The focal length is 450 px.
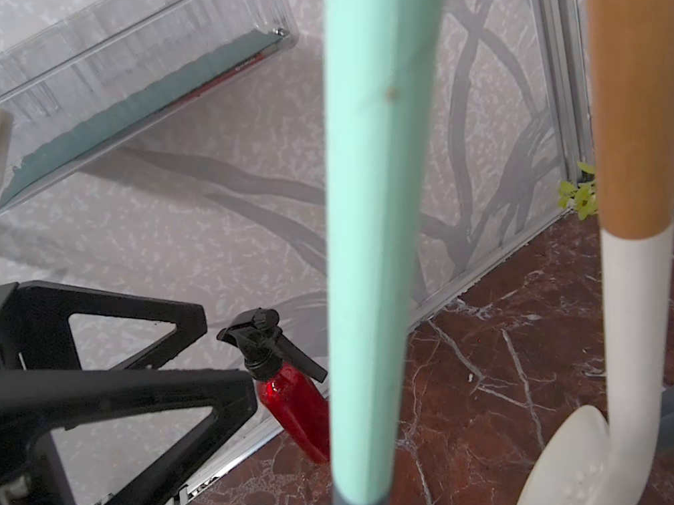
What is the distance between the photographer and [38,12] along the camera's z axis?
0.371 meters

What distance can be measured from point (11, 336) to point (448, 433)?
0.346m

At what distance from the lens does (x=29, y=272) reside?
43.6 centimetres

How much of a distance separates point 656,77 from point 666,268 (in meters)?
0.046

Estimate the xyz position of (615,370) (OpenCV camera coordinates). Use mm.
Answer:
(82, 32, 127)

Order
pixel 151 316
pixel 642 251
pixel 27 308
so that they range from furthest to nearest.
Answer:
pixel 151 316
pixel 27 308
pixel 642 251

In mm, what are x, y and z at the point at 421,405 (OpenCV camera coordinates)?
(85, 143, 440)

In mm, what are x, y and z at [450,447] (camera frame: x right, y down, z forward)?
(103, 164, 395)

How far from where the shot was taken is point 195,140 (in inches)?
17.56

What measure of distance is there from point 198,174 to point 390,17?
44.4 cm

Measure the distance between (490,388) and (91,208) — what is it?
40.8cm

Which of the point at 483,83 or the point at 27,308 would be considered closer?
the point at 27,308

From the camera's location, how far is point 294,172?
0.492 m

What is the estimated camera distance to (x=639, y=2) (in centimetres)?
7.4

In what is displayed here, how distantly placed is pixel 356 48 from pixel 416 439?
1.389ft

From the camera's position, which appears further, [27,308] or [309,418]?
[309,418]

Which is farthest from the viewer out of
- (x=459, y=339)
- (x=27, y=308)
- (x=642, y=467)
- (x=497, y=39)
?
(x=497, y=39)

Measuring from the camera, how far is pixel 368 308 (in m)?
0.051

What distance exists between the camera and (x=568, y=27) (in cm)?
51.2

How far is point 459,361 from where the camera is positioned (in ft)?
1.507

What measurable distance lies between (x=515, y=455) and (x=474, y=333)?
0.446 ft

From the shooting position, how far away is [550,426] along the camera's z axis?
368 mm

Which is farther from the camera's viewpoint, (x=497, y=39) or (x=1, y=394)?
(x=497, y=39)
